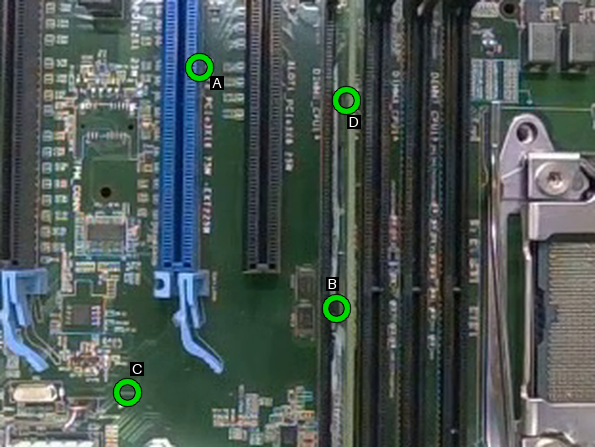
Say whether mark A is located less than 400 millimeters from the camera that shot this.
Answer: yep
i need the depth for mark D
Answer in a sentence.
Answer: Mark D has a depth from the camera of 192 millimeters.
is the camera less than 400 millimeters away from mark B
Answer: yep
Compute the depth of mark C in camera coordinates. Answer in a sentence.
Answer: The distance between the lens and mark C is 190 millimeters.
